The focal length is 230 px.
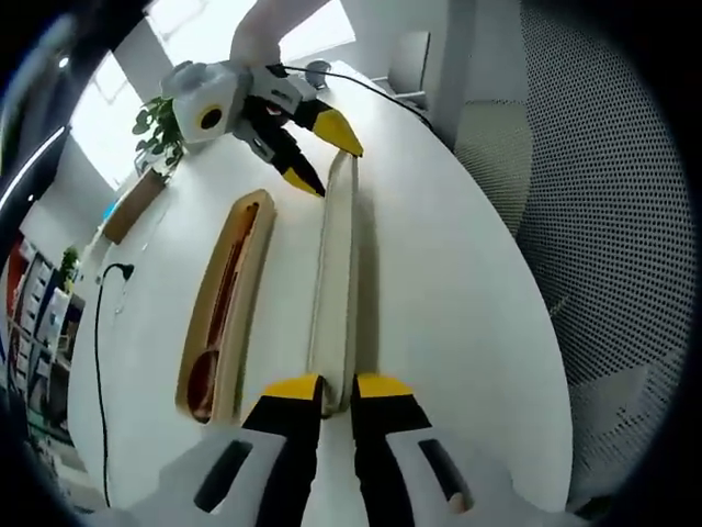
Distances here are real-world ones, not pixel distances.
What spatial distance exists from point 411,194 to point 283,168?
13.1 centimetres

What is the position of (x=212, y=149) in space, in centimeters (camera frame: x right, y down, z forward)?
(-43.1, -38.3, 60.4)

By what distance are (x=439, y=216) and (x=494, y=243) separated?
51 millimetres

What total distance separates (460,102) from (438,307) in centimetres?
25.4

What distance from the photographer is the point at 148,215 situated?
1.674ft

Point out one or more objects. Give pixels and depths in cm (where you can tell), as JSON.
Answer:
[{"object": "potted plant", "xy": [162, 126]}, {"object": "grey mesh chair", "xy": [614, 198]}, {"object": "white table", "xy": [461, 307], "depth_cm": 13.4}, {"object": "wooden box", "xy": [129, 208]}, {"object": "black cable", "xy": [97, 329]}]

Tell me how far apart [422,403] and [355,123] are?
0.386m

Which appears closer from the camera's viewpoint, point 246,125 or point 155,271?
point 246,125

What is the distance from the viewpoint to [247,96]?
0.538ft

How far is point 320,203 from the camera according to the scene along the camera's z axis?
0.762 ft

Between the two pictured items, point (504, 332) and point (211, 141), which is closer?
point (504, 332)

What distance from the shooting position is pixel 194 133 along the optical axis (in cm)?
15.2

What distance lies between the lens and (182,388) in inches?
5.30

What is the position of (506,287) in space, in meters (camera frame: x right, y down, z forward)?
(0.110, 0.014, 0.129)

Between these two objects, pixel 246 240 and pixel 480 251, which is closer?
pixel 480 251

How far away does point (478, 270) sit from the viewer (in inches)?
5.61

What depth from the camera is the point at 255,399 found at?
13.9cm

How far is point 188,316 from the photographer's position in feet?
0.678
